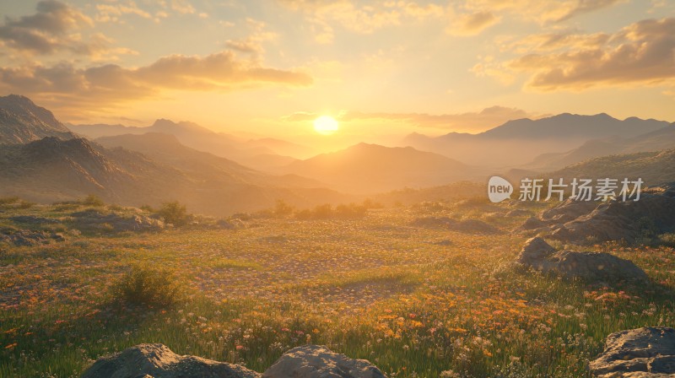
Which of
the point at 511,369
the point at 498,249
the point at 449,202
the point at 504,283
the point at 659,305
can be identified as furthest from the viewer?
the point at 449,202

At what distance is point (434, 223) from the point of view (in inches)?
1517

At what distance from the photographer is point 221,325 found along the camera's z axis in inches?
329

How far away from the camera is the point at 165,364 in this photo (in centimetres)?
437

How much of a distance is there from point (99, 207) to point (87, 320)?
1434 inches

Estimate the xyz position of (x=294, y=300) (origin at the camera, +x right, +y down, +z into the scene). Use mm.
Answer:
(-1473, 3789, 11531)

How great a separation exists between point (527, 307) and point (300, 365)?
24.0 feet

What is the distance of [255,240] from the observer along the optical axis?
2711 cm

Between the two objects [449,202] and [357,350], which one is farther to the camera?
[449,202]

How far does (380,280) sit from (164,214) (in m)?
29.0

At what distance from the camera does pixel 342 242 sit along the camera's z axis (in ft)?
90.7

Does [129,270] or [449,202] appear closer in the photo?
[129,270]

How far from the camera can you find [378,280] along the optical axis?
15.6 meters

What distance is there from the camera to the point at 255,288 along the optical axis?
1379 centimetres

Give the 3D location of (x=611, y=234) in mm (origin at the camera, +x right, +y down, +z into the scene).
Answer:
(16775, 2766, 20844)

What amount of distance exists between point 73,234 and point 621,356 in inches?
1252

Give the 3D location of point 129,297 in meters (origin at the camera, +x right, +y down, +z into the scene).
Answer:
(-6.48, 3.38, 10.60)

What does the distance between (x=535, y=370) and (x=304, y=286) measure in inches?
391

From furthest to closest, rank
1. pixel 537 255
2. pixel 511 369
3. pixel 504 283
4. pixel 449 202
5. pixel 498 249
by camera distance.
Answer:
pixel 449 202 → pixel 498 249 → pixel 537 255 → pixel 504 283 → pixel 511 369

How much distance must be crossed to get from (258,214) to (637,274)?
4229cm

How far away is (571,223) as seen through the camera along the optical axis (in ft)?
75.7

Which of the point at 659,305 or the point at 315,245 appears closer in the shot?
the point at 659,305

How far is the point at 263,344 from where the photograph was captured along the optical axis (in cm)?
725
